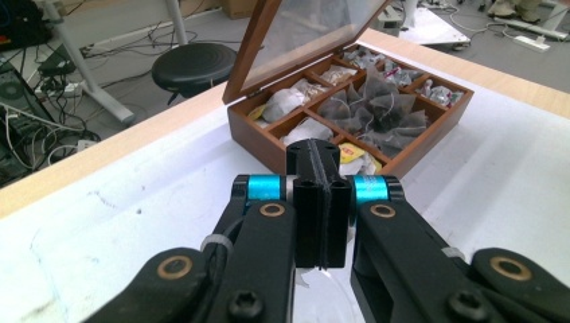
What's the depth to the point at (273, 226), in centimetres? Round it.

Maybe 7cm.

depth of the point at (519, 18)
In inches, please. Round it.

That's 94in.

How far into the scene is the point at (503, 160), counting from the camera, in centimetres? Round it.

It's roughly 36cm from the lens.

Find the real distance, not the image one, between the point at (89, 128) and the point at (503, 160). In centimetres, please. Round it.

~167cm

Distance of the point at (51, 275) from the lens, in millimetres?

Looks like 263mm.

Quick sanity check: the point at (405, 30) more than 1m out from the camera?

yes

